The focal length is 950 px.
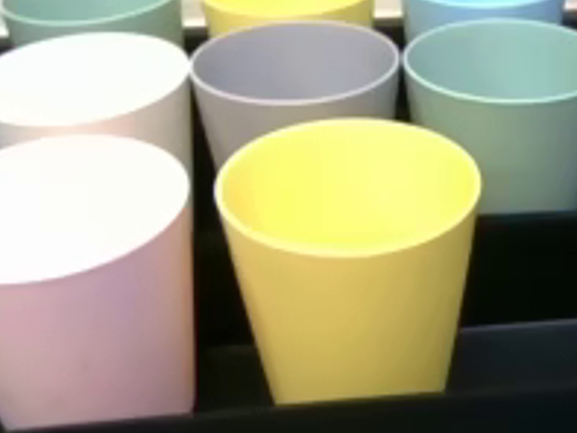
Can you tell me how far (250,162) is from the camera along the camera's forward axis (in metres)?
0.29

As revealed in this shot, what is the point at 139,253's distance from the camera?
25.6 centimetres

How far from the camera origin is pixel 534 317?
13.36 inches

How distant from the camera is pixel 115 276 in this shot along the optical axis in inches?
9.95

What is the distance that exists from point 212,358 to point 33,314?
0.343 ft

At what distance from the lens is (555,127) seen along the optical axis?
31.7cm

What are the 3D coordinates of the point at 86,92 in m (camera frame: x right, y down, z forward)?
(-0.072, -0.046, 0.370)

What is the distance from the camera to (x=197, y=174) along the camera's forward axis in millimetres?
378

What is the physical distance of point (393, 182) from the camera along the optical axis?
299mm

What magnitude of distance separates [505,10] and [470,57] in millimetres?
33

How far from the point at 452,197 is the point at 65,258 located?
0.398 ft

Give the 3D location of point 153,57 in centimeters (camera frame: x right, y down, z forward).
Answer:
(-4.8, -5.9, 37.0)

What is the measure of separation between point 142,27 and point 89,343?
19.1cm

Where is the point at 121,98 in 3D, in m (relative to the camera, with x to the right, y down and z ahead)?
(-0.059, -0.043, 0.366)

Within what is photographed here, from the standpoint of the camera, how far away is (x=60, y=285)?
0.24 m

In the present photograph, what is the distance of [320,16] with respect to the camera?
1.255ft
